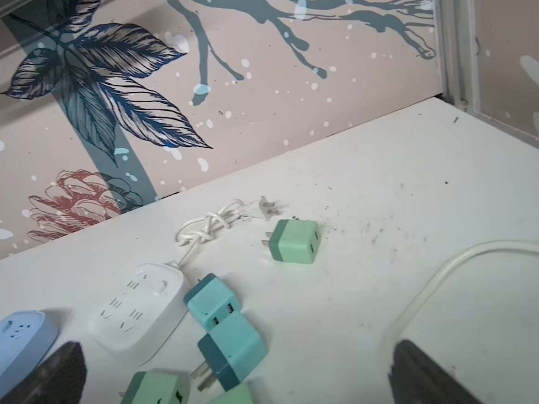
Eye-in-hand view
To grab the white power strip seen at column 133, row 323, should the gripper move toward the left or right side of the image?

left

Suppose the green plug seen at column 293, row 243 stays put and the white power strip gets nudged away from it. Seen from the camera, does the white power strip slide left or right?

left

